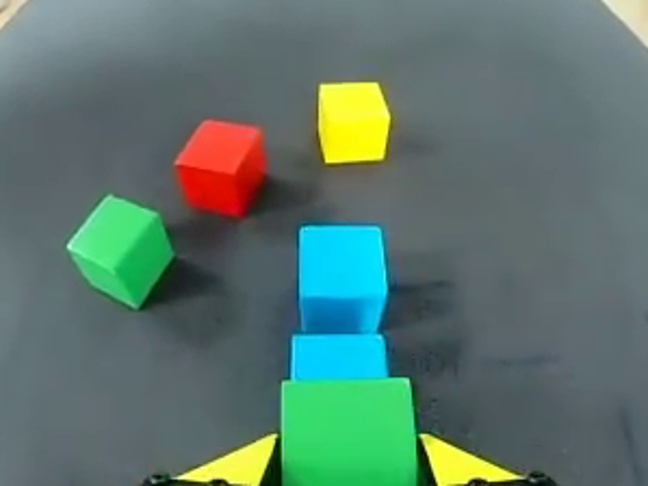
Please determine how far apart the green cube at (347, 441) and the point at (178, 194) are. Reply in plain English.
Measured point to point, the green cube at (347, 441) and the point at (178, 194) are 162mm apart.
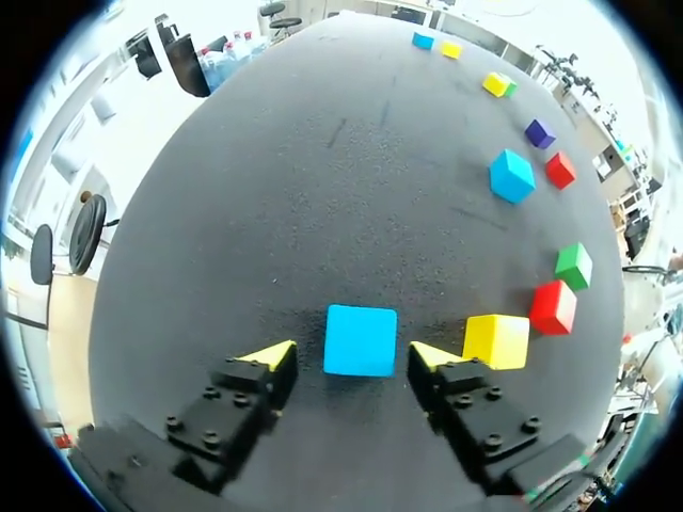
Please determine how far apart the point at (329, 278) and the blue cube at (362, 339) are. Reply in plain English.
Measured point to point, the point at (329, 278) and the blue cube at (362, 339) are 45mm apart.
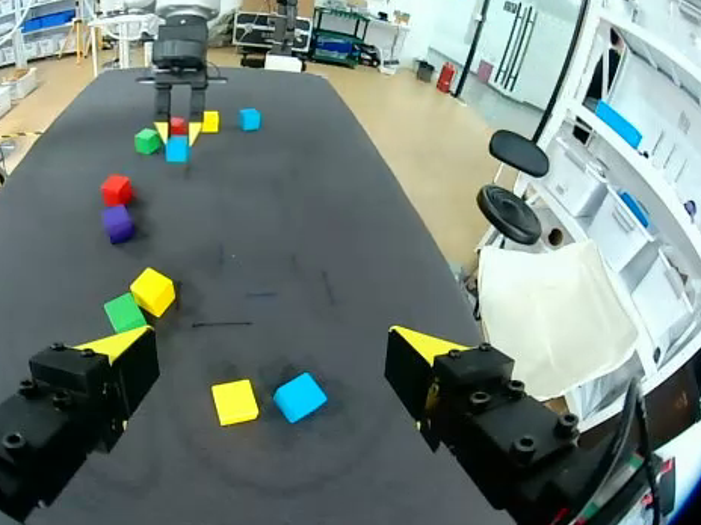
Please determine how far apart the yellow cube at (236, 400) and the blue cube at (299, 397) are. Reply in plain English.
Measured point to point, the yellow cube at (236, 400) and the blue cube at (299, 397) are 50mm apart.
